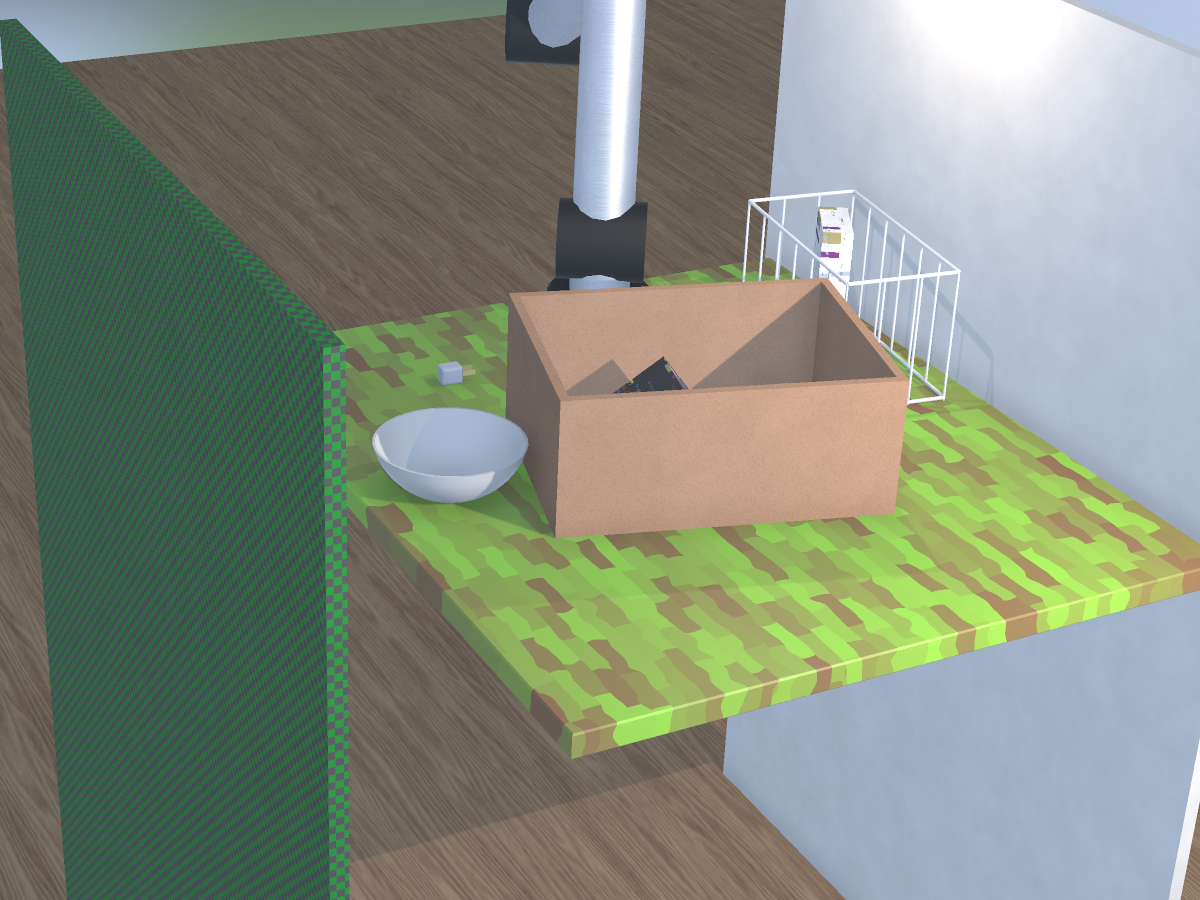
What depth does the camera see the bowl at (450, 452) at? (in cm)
270 cm

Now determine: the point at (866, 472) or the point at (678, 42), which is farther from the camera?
the point at (678, 42)

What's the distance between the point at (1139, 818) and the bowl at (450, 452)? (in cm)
95 cm

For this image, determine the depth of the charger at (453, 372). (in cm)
289 cm

